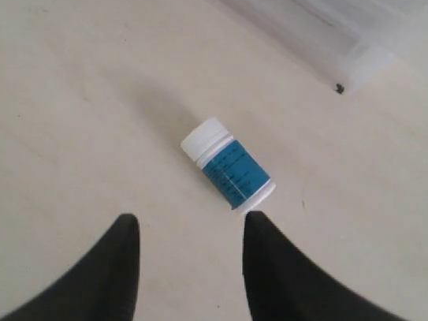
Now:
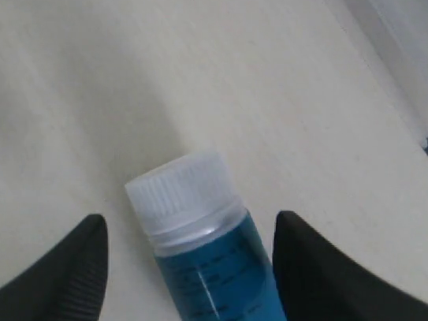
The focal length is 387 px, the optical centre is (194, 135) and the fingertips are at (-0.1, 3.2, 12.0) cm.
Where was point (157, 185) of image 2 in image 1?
[191, 137]
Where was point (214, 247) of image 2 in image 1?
[221, 152]
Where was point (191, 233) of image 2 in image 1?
[211, 151]
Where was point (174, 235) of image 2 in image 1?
[204, 155]
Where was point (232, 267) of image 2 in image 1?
[232, 159]
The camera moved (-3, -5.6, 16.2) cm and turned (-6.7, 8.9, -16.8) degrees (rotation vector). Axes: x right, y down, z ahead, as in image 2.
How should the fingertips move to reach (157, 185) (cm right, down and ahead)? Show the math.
Same point in image 1: (191, 137)
Lens distortion: small
With the camera's turn undone = (191, 137) rotated by (6.7, -8.9, 16.8) degrees = (137, 82)
Shift in y = 82 − 185 = -103 px
Pixels from centre = 82 − 135 = -53 px
Depth = (focal length × move down − pixels from centre × move ahead) / shift = (387 × (-5.6) − (-53) × 16.2) / (-103) = (-2167.2 − (-858.6)) / (-103) = -1308.6 / (-103) = 12.7 cm
Right of the camera = (x − centre x) × depth / focal length = (157 − 194) × 12.7 / 387 = -1.2 cm
Down from the camera = (y − centre y) × depth / focal length = (185 − 135) × 12.7 / 387 = 1.6 cm
From the fingertips = (right, down, depth) − fingertips = (-1.2, 1.6, 12.7) − (-0.1, 3.2, 12.0) = (-1.1, -1.6, 0.7) cm
Would closing now pinch that exact spot? maybe
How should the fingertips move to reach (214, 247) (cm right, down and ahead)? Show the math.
Same point in image 1: (221, 152)
Lens distortion: small
With the camera's turn undone = (221, 152) rotated by (6.7, -8.9, 16.8) degrees = (162, 106)
Shift in y = 106 − 247 = -141 px
Pixels from centre = 106 − 135 = -29 px
Depth = (focal length × move down − pixels from centre × move ahead) / shift = (387 × (-5.6) − (-29) × 16.2) / (-141) = (-2167.2 − (-469.8)) / (-141) = -1697.4 / (-141) = 12.0 cm
Right of the camera = (x − centre x) × depth / focal length = (214 − 194) × 12.0 / 387 = 0.6 cm
Down from the camera = (y − centre y) × depth / focal length = (247 − 135) × 12.0 / 387 = 3.5 cm
From the fingertips = (right, down, depth) − fingertips = (0.6, 3.5, 12.0) − (-0.1, 3.2, 12.0) = (0.7, 0.3, 0.0) cm
Would closing now pinch that exact spot? yes
